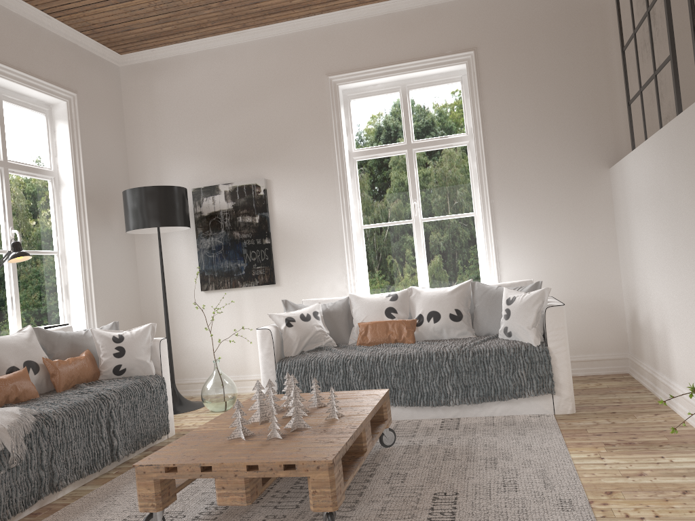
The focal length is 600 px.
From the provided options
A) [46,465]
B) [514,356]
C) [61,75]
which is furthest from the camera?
[61,75]

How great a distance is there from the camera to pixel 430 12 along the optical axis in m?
4.83

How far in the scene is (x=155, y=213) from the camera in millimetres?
4606

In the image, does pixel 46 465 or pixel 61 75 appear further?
pixel 61 75

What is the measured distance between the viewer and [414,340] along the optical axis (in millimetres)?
3983

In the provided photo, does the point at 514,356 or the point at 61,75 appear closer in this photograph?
the point at 514,356

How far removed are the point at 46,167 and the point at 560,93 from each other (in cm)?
404

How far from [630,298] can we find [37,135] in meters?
4.61

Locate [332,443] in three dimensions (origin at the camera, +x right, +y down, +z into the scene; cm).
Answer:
(-6, 69, 228)

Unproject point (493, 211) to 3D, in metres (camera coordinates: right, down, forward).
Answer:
(1.15, -0.39, 4.72)

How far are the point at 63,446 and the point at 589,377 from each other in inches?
139

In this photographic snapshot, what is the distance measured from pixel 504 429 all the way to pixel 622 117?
2.61m

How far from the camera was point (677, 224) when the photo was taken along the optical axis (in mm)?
3040

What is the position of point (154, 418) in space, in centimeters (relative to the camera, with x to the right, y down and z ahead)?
(-118, 96, 368)

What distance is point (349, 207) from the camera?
5019 mm

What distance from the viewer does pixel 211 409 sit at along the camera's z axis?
4.51 m

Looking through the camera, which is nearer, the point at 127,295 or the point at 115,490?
the point at 115,490

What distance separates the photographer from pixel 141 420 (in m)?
3.55

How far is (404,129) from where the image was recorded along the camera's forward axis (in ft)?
16.6

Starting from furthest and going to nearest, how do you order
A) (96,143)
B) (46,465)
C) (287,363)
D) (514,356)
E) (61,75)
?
(96,143) > (61,75) > (287,363) > (514,356) > (46,465)

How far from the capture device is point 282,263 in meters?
5.13

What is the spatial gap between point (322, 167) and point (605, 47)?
92.9 inches

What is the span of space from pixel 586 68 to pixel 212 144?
3.11 metres
